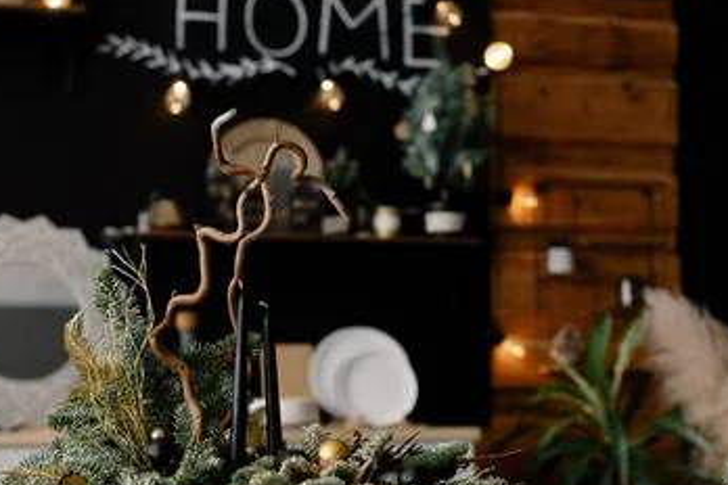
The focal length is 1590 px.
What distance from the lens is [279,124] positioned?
5.40m

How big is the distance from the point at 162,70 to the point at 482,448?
166 centimetres

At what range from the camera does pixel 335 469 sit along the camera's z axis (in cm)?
191

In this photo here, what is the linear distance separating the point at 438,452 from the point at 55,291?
3436 mm

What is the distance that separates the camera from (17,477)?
212 centimetres

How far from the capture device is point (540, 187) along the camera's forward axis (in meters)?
5.59

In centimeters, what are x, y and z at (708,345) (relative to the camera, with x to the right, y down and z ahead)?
(108, 33, 504)

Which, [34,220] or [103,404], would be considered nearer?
[103,404]

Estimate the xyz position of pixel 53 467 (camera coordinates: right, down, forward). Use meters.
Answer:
(-0.42, 0.30, 2.12)

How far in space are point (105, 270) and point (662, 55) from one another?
3925 mm

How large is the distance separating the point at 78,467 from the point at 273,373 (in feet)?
0.93

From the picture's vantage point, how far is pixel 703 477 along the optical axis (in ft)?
16.0

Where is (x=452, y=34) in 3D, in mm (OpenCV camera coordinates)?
(307, -718, 5538)

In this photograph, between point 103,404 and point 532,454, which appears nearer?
point 103,404

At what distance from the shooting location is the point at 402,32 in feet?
18.1

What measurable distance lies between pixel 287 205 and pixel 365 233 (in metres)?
0.28

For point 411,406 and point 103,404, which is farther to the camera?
point 411,406

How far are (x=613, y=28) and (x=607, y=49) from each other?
0.08m

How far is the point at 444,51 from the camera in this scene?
5.43 meters

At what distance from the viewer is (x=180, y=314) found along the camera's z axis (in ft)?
16.7

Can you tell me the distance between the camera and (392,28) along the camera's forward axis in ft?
18.1
